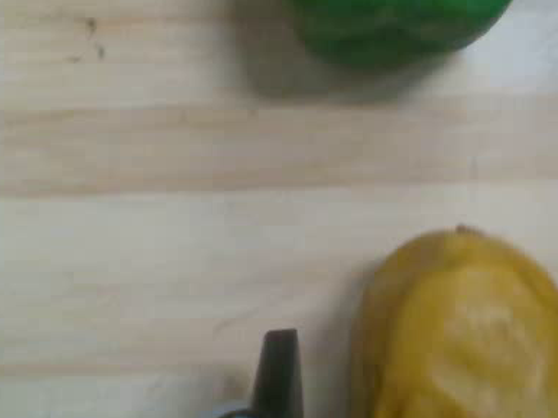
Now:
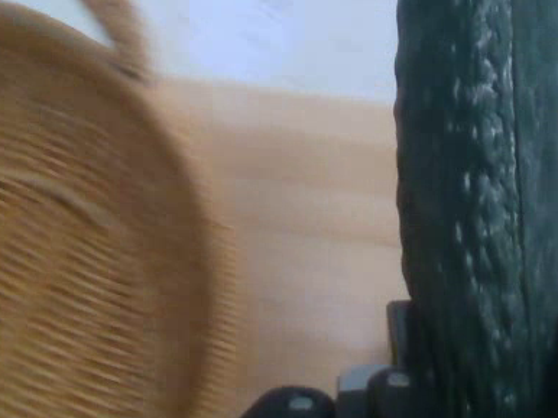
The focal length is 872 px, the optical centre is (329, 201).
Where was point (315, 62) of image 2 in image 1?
out of view
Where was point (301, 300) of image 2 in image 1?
out of view
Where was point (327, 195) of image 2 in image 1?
out of view
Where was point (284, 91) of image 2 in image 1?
out of view
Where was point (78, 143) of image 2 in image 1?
out of view
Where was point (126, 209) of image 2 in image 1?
out of view
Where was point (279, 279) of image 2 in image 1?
out of view
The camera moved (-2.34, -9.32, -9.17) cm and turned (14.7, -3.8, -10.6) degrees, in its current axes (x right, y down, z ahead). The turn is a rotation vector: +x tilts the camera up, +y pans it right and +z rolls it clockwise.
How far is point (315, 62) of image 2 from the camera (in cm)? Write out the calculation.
Match in image 1: out of view, so can't triangulate
Estimated depth: about 42.3 cm
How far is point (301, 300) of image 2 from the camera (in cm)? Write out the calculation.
Match in image 1: out of view, so can't triangulate
Estimated depth: about 37.7 cm
